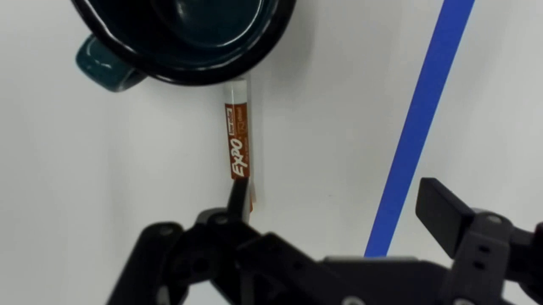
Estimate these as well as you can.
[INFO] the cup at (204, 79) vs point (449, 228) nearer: point (449, 228)
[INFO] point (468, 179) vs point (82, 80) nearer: point (82, 80)
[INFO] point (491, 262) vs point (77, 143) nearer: point (491, 262)
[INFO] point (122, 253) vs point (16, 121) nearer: point (16, 121)
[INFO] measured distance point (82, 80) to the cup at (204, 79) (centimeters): 13.6
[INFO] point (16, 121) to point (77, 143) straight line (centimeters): 4.6
